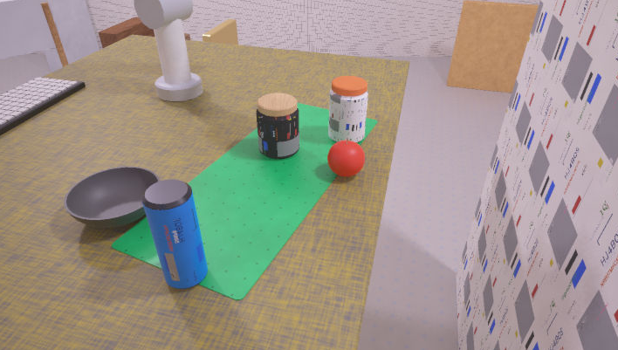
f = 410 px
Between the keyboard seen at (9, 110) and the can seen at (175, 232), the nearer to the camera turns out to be the can.
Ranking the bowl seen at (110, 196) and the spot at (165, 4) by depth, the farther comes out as the spot at (165, 4).
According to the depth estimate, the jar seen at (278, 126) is 714 millimetres from the camera.
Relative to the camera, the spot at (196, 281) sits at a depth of 511 millimetres.
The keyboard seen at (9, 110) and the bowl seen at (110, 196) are 429 millimetres apart.
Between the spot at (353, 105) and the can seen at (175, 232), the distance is 417 millimetres.
